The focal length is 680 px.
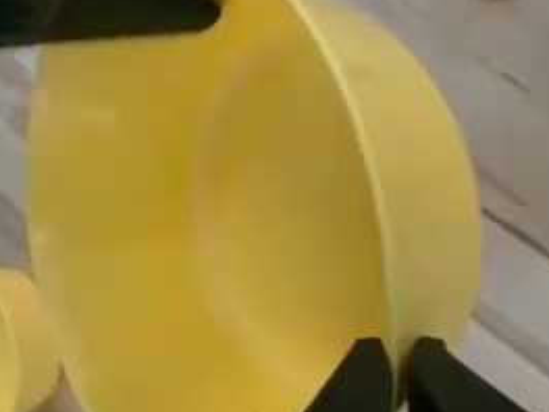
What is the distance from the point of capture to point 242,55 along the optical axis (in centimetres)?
16.5

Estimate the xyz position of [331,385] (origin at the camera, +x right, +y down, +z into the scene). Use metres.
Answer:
(0.007, 0.023, 0.085)

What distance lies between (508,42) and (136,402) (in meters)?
0.222

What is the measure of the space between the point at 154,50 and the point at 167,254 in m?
0.050

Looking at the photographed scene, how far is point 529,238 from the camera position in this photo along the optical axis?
29.1 centimetres

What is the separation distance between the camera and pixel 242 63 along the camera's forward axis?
0.167 meters

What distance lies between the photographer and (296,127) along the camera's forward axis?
0.529 feet

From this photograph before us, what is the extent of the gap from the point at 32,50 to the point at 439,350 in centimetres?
42.6

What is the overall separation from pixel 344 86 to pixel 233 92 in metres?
0.070

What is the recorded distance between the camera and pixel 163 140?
17.6 cm

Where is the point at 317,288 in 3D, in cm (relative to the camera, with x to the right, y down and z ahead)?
(1.0, 2.0, 16.0)

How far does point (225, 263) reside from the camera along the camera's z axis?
177 mm

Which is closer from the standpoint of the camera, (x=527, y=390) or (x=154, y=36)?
(x=154, y=36)

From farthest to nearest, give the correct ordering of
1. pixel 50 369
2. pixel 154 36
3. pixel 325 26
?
pixel 50 369
pixel 154 36
pixel 325 26

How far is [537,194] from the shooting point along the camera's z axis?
28.8 centimetres

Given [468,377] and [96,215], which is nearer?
[468,377]

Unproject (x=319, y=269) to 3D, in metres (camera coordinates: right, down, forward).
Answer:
(0.011, 0.015, 0.160)

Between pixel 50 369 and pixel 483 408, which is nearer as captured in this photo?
pixel 483 408

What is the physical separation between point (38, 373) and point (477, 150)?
1.005 ft

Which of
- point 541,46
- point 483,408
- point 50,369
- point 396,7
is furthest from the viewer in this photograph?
point 50,369

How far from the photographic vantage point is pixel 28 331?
433 millimetres

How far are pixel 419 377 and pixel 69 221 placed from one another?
10.9 centimetres

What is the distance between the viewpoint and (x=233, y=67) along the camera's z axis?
0.168m
